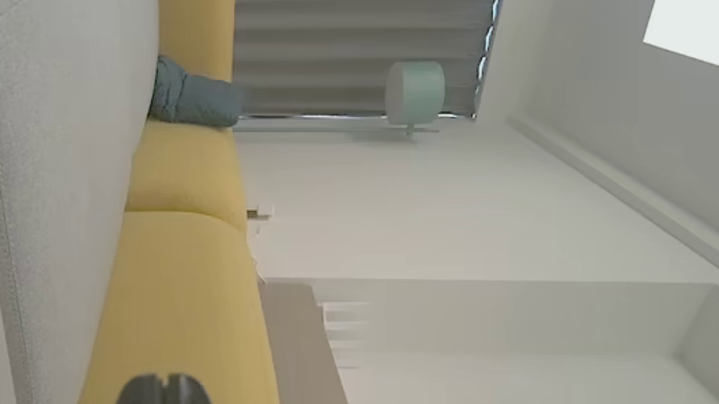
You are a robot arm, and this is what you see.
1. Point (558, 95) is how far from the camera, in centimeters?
399.7 centimeters
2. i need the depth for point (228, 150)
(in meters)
2.314 meters
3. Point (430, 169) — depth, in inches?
131.6 inches
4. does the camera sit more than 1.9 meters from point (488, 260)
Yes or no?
yes
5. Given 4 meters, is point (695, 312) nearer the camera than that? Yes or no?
yes
